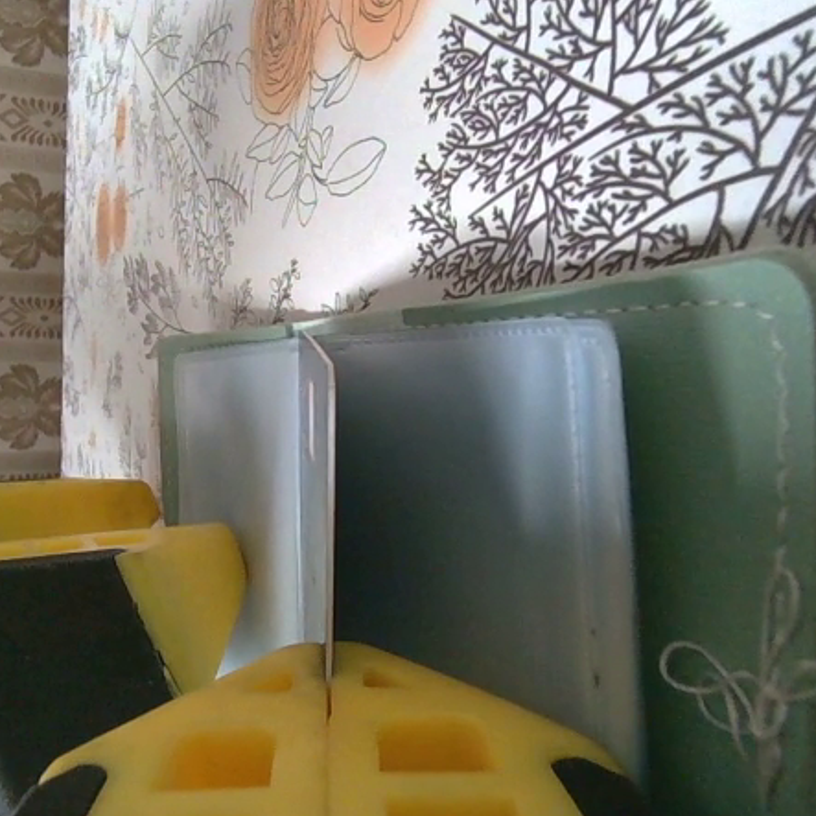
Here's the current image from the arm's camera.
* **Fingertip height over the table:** 20 mm
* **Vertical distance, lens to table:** 61 mm
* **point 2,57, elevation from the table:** 34 mm
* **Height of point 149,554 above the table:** 31 mm
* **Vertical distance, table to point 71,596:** 46 mm
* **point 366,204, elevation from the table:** 0 mm
